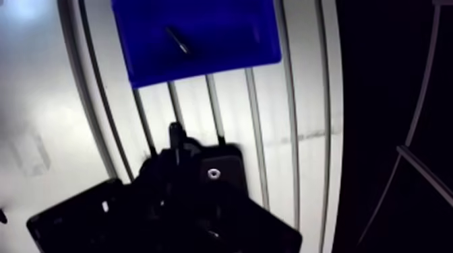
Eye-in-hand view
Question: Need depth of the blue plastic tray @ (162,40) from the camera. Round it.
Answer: Around 29 centimeters.

